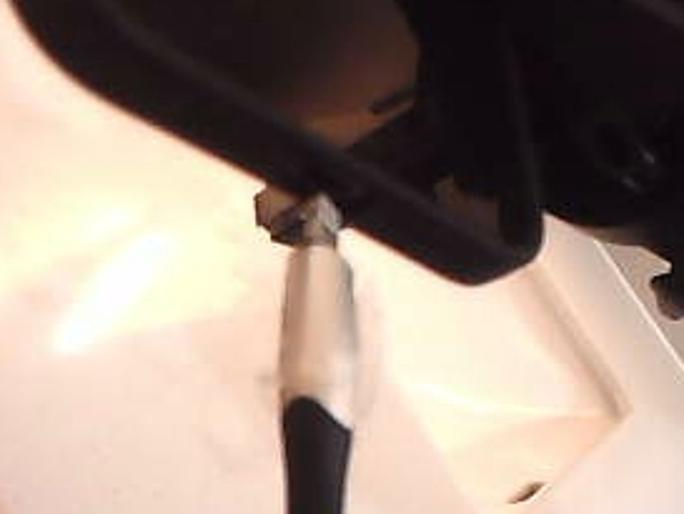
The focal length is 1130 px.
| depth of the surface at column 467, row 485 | 59.8 cm |
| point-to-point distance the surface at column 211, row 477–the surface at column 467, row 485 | 21.3 cm |
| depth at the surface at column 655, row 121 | 20.8 cm |
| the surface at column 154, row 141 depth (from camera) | 53.9 cm |
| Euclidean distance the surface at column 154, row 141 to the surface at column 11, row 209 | 13.0 cm |
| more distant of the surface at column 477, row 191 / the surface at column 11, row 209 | the surface at column 11, row 209 |
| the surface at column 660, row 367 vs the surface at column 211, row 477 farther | the surface at column 660, row 367 |
